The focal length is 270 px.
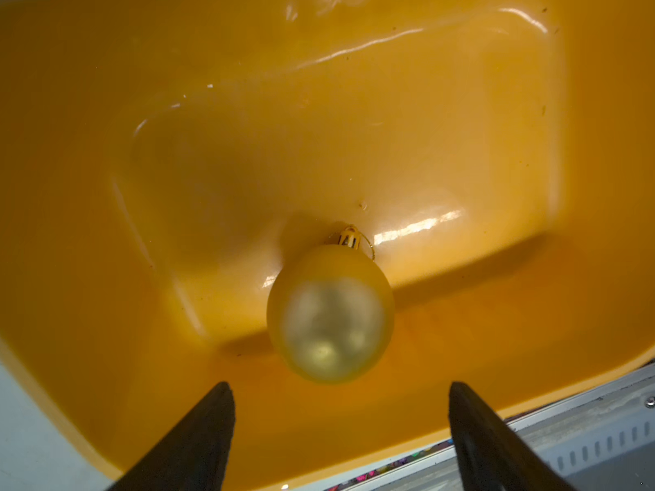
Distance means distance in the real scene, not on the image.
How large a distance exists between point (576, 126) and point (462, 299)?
0.330 ft

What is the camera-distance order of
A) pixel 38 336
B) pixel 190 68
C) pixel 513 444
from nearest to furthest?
pixel 513 444
pixel 38 336
pixel 190 68

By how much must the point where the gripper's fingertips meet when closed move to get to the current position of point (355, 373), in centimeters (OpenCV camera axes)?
(0.6, 0.5, 3.0)

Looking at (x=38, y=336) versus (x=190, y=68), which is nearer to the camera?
(x=38, y=336)

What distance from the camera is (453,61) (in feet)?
0.412

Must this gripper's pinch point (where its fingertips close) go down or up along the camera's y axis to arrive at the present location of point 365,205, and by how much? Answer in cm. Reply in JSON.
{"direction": "up", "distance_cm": 6.9}

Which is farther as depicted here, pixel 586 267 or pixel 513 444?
pixel 586 267

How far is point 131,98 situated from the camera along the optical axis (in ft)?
0.406

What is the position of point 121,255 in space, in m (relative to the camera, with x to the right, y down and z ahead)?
(-0.093, 0.004, 0.132)

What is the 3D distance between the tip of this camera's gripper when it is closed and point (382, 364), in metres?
0.058

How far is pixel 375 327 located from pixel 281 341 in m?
0.043

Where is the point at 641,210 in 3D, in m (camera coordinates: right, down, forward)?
(0.139, -0.014, 0.112)

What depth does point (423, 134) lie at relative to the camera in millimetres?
136

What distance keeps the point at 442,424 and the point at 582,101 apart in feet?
0.503

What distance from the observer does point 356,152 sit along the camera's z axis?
0.138 metres

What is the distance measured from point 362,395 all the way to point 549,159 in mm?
154

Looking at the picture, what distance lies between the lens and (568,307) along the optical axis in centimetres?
12.9

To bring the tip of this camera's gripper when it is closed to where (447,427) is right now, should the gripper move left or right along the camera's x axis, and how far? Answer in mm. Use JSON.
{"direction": "right", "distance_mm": 43}

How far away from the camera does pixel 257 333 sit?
0.168 meters

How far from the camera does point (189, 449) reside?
2.85 inches

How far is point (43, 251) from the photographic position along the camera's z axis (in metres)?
0.102

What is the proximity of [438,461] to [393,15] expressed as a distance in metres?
0.281

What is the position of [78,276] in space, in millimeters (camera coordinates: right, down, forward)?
(-94, 11, 112)

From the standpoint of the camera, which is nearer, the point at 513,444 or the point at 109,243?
the point at 513,444

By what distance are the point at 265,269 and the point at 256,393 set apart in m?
0.061

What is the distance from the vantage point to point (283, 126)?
0.435ft

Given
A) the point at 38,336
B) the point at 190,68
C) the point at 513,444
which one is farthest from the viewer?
the point at 190,68
